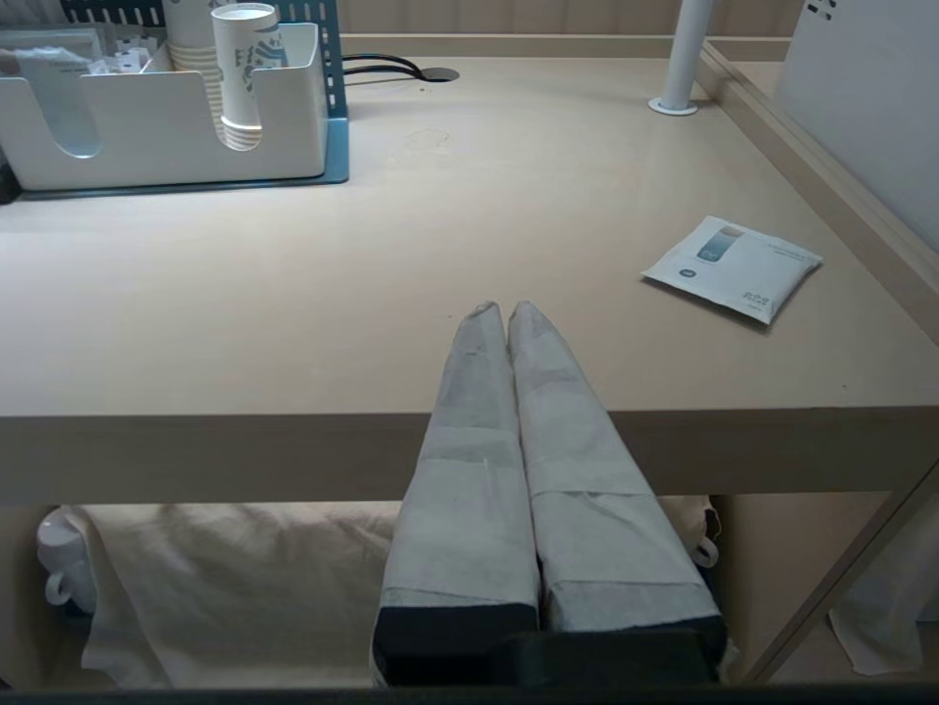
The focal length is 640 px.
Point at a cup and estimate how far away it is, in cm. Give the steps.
Position in the image: (247, 42)
Endpoints: (220, 68), (287, 59)
Size in the image = √((287 − 220)² + (68 − 59)²) = 68 px
Actual size ≈ 5.6 cm
Distance from the camera = focal length × actual size / size in the image = 640 × 5.6 / 68 = 52.7 cm
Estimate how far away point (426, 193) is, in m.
0.584
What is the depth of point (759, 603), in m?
0.677
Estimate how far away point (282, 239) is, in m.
0.524
